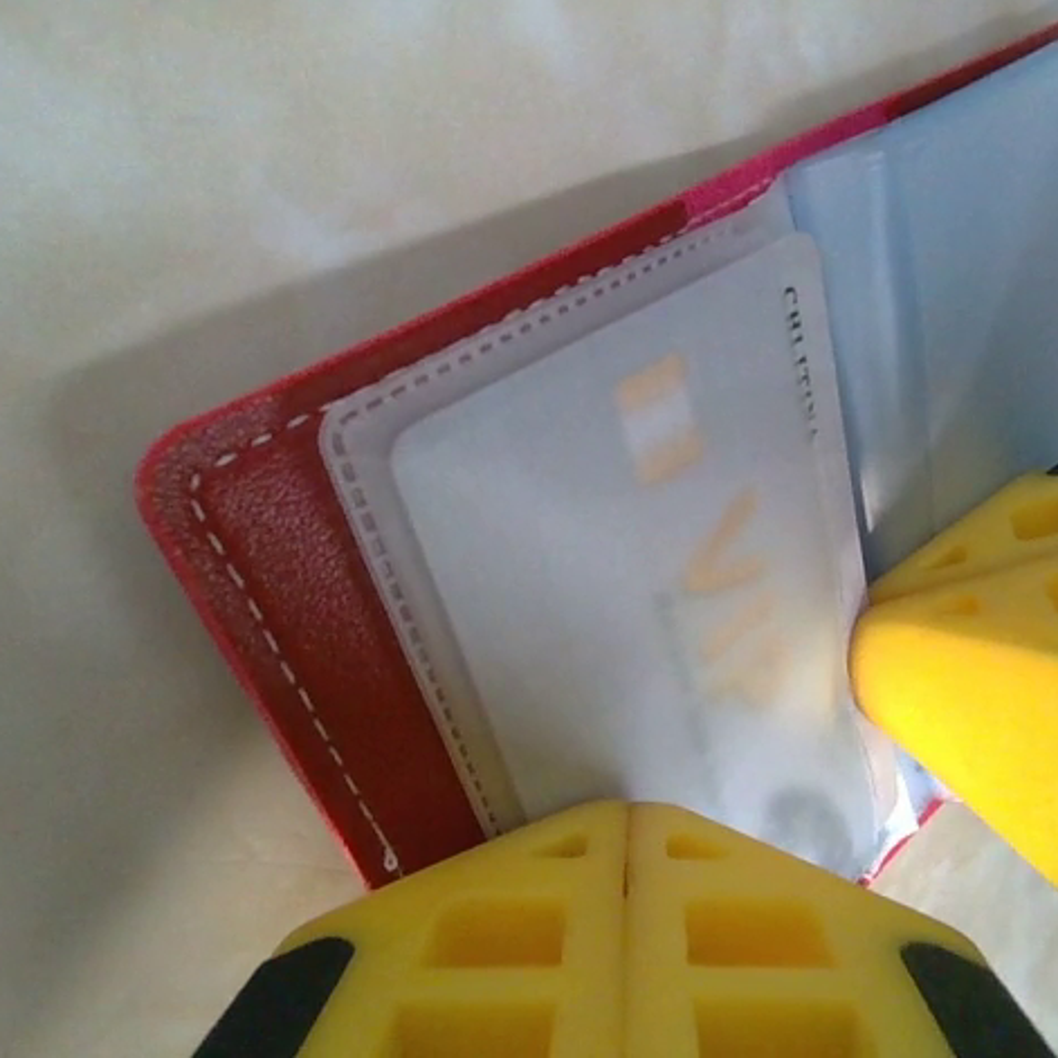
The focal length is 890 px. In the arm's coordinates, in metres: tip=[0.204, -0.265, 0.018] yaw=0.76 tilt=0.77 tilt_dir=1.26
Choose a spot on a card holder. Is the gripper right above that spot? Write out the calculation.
Card holder: at (272, 544)
Where the gripper would land: (585, 827)
Error right in the image ≈ -0.036 m
Error up in the image ≈ 0.035 m
Image right, in the arm's axes = (cos(yaw), sin(yaw)) = (cos(0.76), sin(0.76)) = (0.725, 0.689)
Image up, in the arm's axes = (-sin(yaw), cos(yaw)) = (-0.689, 0.725)
Move = error right * image right + error up * image up = -0.036 * (0.725, 0.689) + 0.035 * (-0.689, 0.725) = (-0.050, 0.001) m
New position = tip + move = (0.204, -0.265) + (-0.050, 0.001) = (0.154, -0.264) m
Distance to move = sqrt((-0.050)^2 + 0.001^2) = 0.050 m
Lined up (within 0.02 m)? 0.050 >= 0.02, so no
